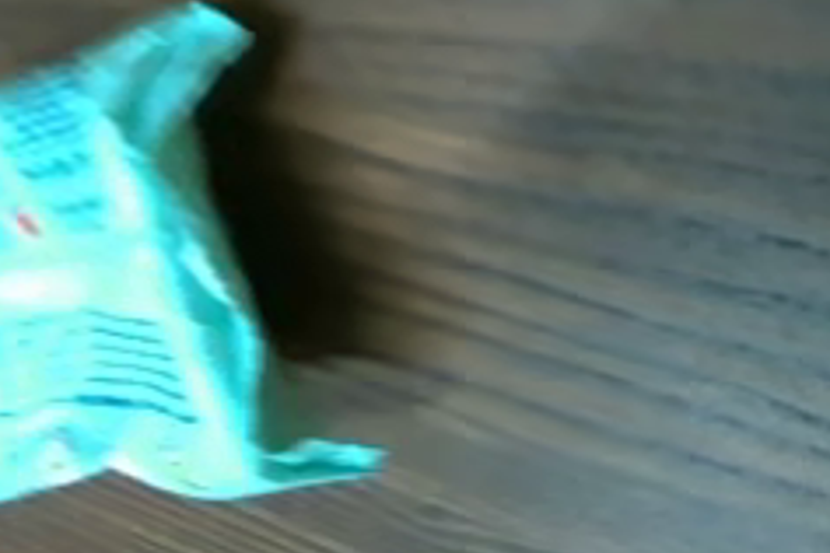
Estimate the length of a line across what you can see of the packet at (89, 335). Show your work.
Real size: about 6.4 cm
Edges: (10, 82), (134, 476)
Size in the image = sqrt((134 - 10)^2 + (476 - 82)^2) = 413 px
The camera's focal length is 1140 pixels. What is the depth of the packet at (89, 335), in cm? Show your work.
Distance from the camera = focal length * real size / size in the image = 1140 * 6.4 / 413 = 17.7 cm
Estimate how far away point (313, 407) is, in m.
0.201
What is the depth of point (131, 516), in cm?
24.4
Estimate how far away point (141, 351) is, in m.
0.167
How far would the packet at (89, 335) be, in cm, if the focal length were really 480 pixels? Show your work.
Distance from the camera = focal length * real size / size in the image = 480 * 6.4 / 413 = 7.4 cm
